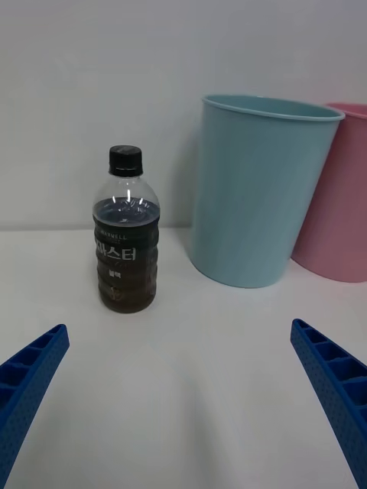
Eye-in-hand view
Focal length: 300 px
Of the light blue bin @ (258,176) and the black cap @ (120,160), the larger object in real life is the light blue bin.
To be horizontally centred in the photo, the light blue bin @ (258,176) would need to move left.
If the robot picked up the bottle, it would carry it to the light blue bin @ (258,176) by moving it to the right in the frame.
Which way the black cap @ (120,160) moves to reach the light blue bin @ (258,176), left or right in the image: right.
